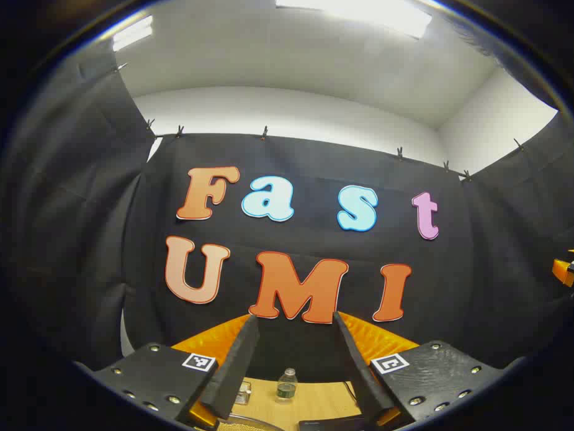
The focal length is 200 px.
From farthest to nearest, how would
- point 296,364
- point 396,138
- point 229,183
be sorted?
point 396,138, point 229,183, point 296,364

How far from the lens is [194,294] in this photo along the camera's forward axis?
65.2 centimetres

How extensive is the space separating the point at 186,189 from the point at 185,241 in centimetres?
27.9

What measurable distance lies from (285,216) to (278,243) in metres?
0.120

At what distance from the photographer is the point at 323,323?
0.626 m

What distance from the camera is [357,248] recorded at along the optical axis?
70.5cm

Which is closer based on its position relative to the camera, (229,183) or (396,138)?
(229,183)

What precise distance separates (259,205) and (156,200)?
1.721 ft

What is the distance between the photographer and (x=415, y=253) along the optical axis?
2.312 ft

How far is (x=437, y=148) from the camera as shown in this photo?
6.533 feet

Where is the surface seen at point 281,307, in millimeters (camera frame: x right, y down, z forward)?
(-23, 378, 647)

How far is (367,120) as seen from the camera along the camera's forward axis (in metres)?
2.073

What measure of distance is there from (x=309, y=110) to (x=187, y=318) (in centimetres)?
247.1

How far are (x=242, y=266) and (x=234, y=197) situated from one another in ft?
1.023

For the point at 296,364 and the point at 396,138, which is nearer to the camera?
the point at 296,364

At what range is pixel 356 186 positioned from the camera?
2.617 feet

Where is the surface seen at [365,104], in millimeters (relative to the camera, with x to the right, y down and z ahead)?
(1102, -1802, 2245)

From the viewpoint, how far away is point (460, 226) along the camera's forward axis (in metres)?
0.757

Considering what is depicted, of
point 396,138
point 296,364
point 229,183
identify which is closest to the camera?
point 296,364

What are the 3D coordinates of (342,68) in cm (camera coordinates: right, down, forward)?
(67.1, -207.8, 174.9)

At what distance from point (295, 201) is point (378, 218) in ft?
1.159

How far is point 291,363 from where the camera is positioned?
0.560 m
